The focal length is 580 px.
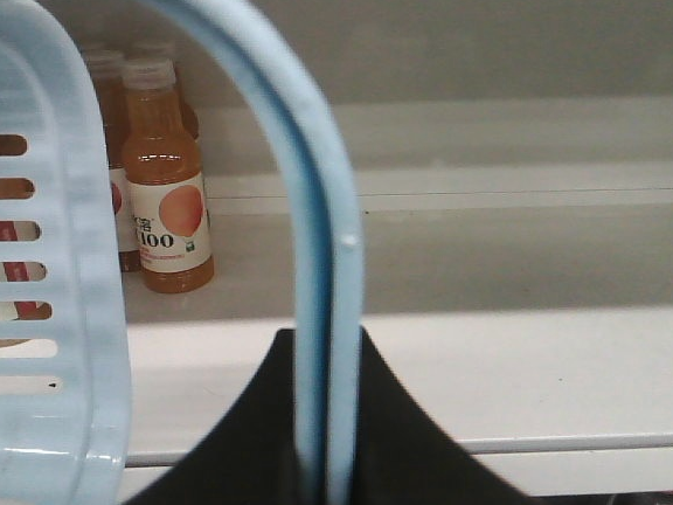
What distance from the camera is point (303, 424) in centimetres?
7.8

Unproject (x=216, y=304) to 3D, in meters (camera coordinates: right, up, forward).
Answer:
(-0.106, -0.046, 0.507)

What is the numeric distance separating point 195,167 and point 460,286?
26.1cm

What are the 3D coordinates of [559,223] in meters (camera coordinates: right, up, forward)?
(0.244, 0.032, 0.634)

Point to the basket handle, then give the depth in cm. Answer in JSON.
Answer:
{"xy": [312, 200], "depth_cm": 8.2}

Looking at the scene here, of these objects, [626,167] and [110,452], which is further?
[626,167]

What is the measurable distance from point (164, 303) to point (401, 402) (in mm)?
456

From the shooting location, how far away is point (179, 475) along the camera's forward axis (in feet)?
0.214

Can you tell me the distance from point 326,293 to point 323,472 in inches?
0.97

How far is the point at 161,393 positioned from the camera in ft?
1.358

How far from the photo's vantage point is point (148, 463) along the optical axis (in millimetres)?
373

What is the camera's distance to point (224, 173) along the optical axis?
643 millimetres

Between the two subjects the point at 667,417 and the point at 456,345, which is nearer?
the point at 667,417

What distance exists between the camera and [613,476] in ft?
1.263

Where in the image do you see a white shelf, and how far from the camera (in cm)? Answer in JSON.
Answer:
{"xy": [485, 268], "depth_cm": 55.6}

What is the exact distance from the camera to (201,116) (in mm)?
604

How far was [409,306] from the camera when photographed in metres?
0.502

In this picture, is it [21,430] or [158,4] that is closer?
[158,4]

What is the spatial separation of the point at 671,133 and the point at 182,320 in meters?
0.559
